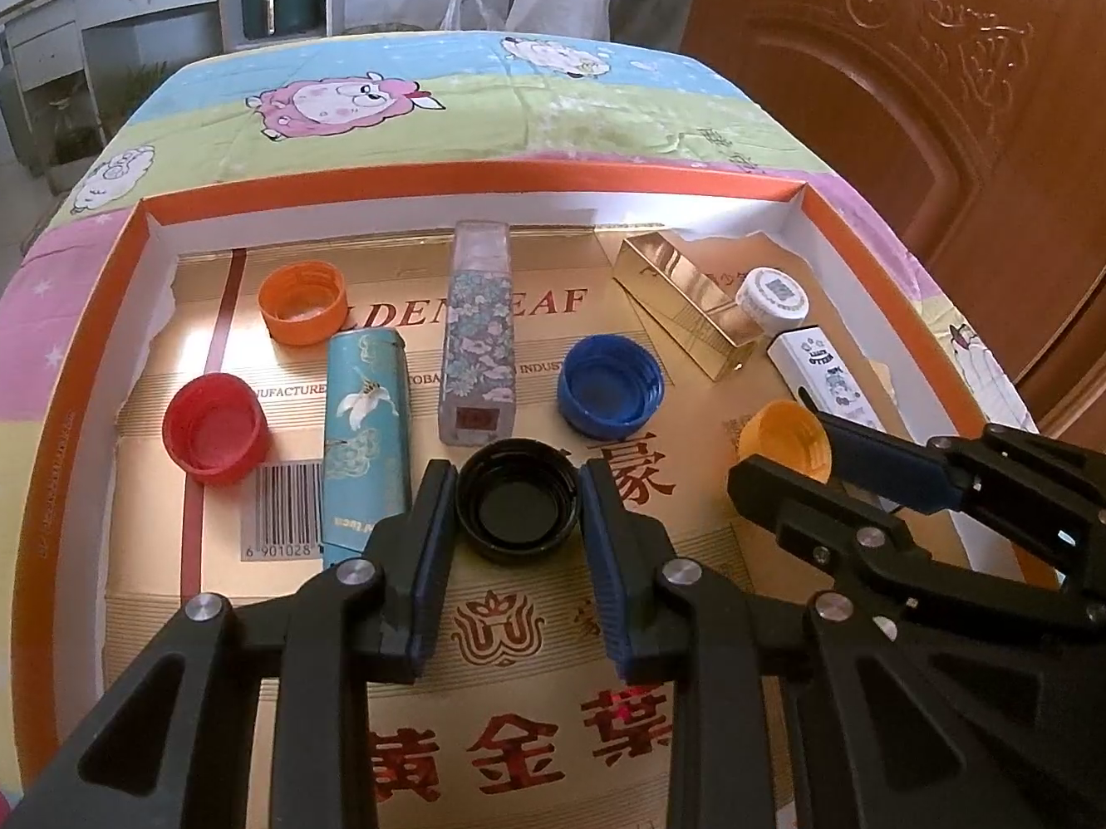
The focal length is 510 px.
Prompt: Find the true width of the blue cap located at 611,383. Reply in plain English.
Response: The blue cap located at 611,383 is approximately 0.030 m in width.

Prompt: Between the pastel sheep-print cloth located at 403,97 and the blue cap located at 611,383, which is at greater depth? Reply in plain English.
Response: Of the two, the pastel sheep-print cloth located at 403,97 and the blue cap located at 611,383, the farther is the pastel sheep-print cloth.

